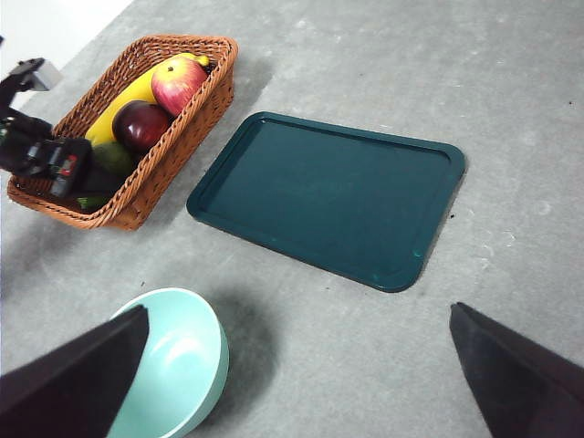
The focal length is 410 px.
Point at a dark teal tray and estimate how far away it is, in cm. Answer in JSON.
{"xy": [328, 196], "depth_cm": 41.4}
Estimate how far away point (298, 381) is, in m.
0.327
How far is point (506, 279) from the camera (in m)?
0.324
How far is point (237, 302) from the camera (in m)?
0.383
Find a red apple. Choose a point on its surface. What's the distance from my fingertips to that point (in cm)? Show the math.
Where the fingertips would meet: at (302, 316), depth ~ 12.3 cm
Red apple: at (178, 82), depth ~ 48.1 cm
Ahead = object depth - fingertip depth = 48.1 - 12.3 = 35.8 cm
Right of the fingertips ~ -14.2 cm
Down from the fingertips ~ -18.7 cm
Total distance = sqrt(ahead**2 + right**2 + down**2) = sqrt(35.8**2 + (-14.2)**2 + (-18.7)**2) = 42.8 cm
